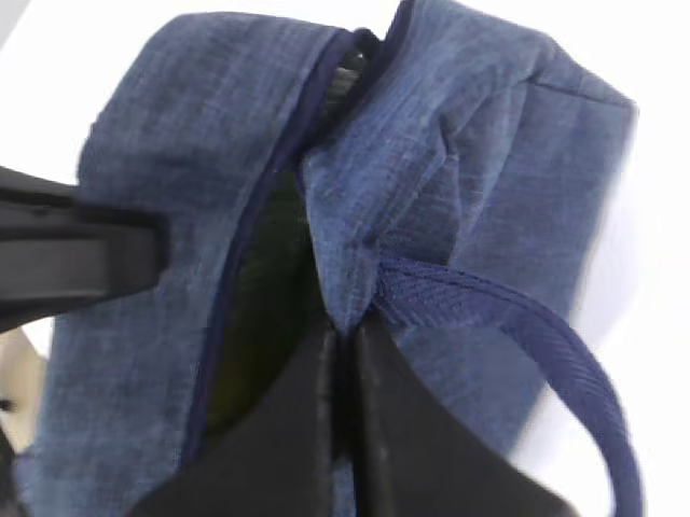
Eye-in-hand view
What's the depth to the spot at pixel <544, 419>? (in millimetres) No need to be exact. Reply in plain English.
Close to 293 mm.
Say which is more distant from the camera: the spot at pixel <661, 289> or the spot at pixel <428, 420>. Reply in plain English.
The spot at pixel <661, 289> is the farther one.
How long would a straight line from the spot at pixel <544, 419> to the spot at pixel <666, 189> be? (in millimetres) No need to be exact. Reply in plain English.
It comes to 140 mm.
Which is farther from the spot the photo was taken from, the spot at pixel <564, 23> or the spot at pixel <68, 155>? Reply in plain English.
Looks like the spot at pixel <68, 155>.
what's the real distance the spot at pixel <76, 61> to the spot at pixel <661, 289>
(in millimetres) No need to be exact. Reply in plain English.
About 595 mm apart.
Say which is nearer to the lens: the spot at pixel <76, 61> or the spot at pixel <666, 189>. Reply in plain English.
The spot at pixel <666, 189> is nearer.
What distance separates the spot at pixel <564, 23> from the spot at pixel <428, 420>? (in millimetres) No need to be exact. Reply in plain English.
approx 315 mm
